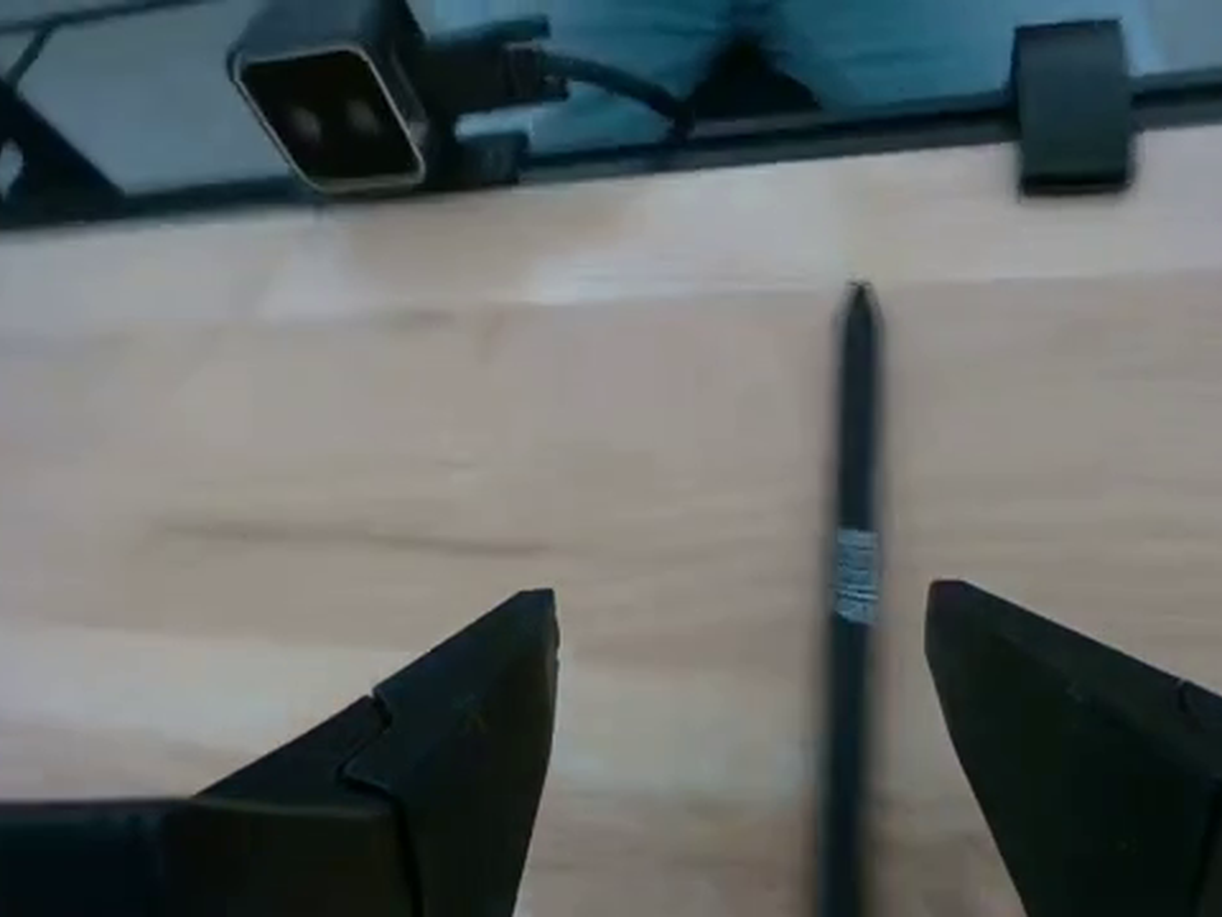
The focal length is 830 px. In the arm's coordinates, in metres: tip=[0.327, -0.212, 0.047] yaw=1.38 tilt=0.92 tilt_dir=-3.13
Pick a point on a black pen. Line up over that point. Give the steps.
Black pen: pixel (851, 574)
Going straight down, the gripper lands at: (788, 710)
Gap right in the picture ~ 0.014 m
Gap up in the picture ~ 0.025 m
Picture right, in the arm's axes = (cos(yaw), sin(yaw)) = (cos(1.38), sin(1.38)) = (0.190, 0.982)
Picture up, in the arm's axes = (-sin(yaw), cos(yaw)) = (-0.982, 0.190)
Move = gap right * picture right + gap up * picture up = 0.014 * (0.190, 0.982) + 0.025 * (-0.982, 0.190) = (-0.022, 0.018) m
New position = tip + move = (0.327, -0.212) + (-0.022, 0.018) = (0.305, -0.194) m
Length of the move = sqrt((-0.022)**2 + 0.018**2) = 0.028 m
Lined up before the move (within 0.02 m)? 0.028 >= 0.02, so no
